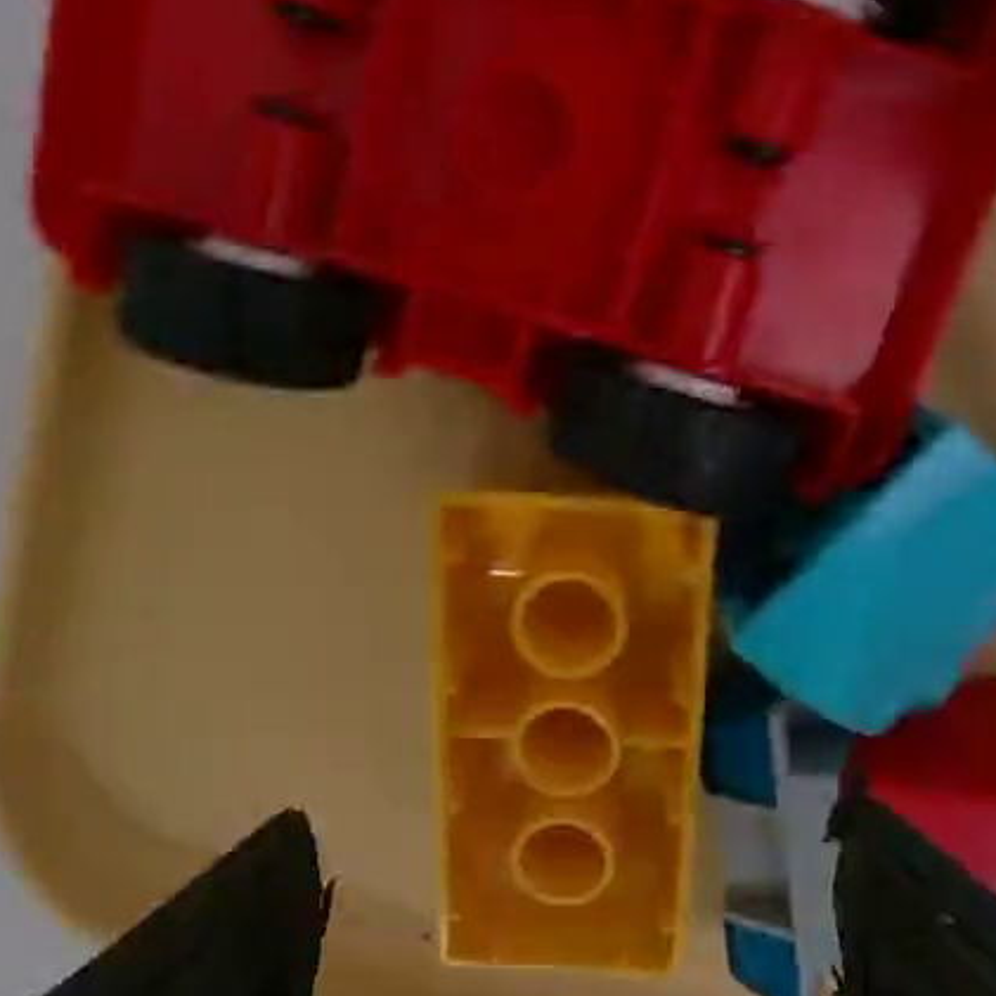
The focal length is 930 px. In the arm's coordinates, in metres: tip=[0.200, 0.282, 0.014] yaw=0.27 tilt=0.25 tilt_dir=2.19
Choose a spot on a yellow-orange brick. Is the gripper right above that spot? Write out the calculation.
Yellow-orange brick: at (566, 732)
Where the gripper would land: (591, 764)
Offset right in the picture ≈ -0.003 m
Offset up in the picture ≈ 0.003 m
Picture right, in the arm's axes = (cos(yaw), sin(yaw)) = (cos(0.27), sin(0.27)) = (0.964, 0.267)
Picture up, in the arm's axes = (-sin(yaw), cos(yaw)) = (-0.267, 0.964)
Move = offset right × picture right + offset up × picture up = -0.003 × (0.964, 0.267) + 0.003 × (-0.267, 0.964) = (-0.004, 0.002) m
Goal = tip + move = (0.200, 0.282) + (-0.004, 0.002) = (0.196, 0.284) m
Distance to move = √((-0.004)² + 0.002²) = 0.004 m
Lined up (within 0.02 m)? 0.004 < 0.02, so yes
